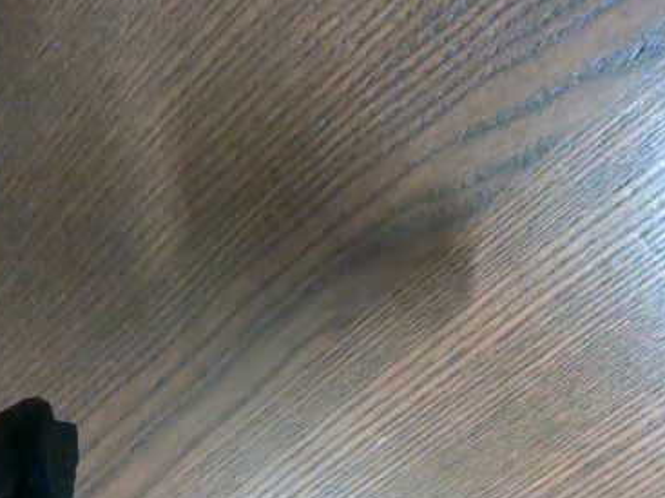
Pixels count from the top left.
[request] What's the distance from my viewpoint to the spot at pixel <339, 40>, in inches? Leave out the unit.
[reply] 5.1
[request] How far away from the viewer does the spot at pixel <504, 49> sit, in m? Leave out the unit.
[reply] 0.126
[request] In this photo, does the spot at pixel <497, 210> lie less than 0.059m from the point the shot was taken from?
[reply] No.
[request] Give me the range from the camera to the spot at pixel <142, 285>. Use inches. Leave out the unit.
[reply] 6.1
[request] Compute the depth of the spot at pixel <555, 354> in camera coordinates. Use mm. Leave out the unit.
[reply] 146
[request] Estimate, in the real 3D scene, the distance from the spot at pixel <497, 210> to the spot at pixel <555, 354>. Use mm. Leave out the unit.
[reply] 40
